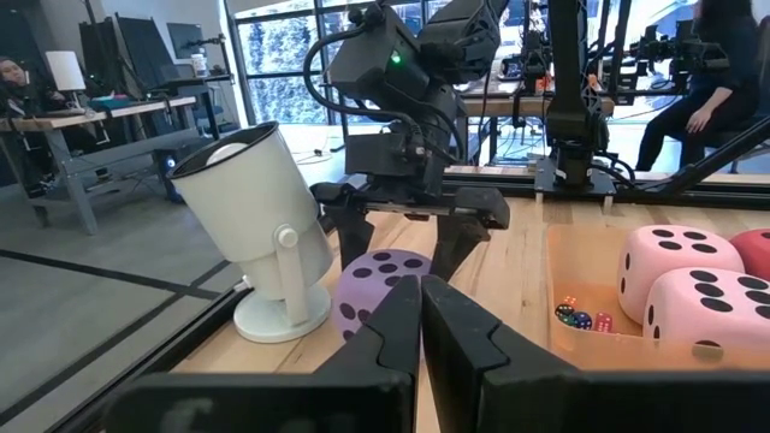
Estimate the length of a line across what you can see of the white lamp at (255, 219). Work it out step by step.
Physical span ~ 21.0 cm
Opposite edges: (221, 141), (306, 333)
Span in the image = sqrt((306 - 221)**2 + (333 - 141)**2) = 210 px
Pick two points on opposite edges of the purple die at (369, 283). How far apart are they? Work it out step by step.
Physical span ~ 8.6 cm
Opposite edges: (332, 315), (410, 251)
Span in the image = sqrt((410 - 332)**2 + (315 - 251)**2) = 101 px
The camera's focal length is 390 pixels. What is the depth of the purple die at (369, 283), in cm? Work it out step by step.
Distance = focal length * physical span / span in the image = 390 * 8.6 / 101 = 33.2 cm
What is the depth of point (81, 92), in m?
2.830
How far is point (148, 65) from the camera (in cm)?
345.6
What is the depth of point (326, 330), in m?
0.399
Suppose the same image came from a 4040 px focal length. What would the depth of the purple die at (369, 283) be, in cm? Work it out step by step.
Distance = focal length * physical span / span in the image = 4040 * 8.6 / 101 = 344.0 cm
